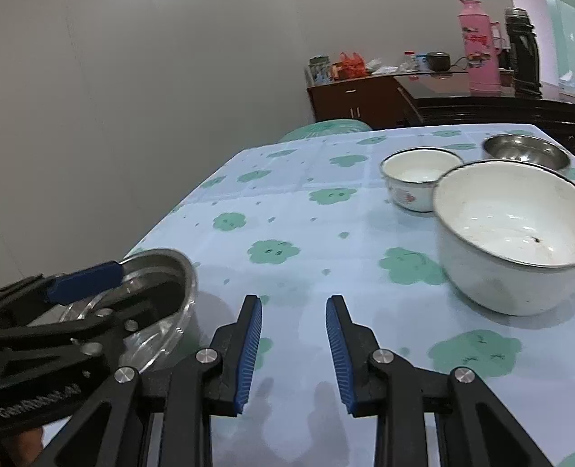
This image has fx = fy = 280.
### Estimate, in the real 3D scene, the distance from the spot at (282, 3) to the spot at (369, 271). I need it in m. Roughly is fine.
They're about 2.86 metres apart.

### Distance from the spot at (230, 44) to the spot at (232, 106)? I need it in m. Roughly is fine.
Approximately 0.40 metres.

### For this image, determine the depth of the spot at (310, 222). I need it in m. Roughly is fine.
Somewhere near 0.34 metres.

### Please compute the straight-line distance between the spot at (310, 222) and the spot at (121, 374). I need it in m. Roughly is fine.
Around 0.30 metres, point to point.

### Give the depth of the spot at (121, 374) relative to the camera. I need it in m. Roughly is fine.
The depth is 0.06 metres.

### Judging by depth only, is the spot at (282, 3) nearer to the viewer than the spot at (230, 44)?
No

### Tell me the distance from the camera to the spot at (232, 106). I need it in m. Roughly is fine.
Maybe 1.24 metres.

### At what distance from the camera does the spot at (372, 292) appear? I need it in m. Roughly is fine.
The spot at (372, 292) sits about 0.22 metres away.

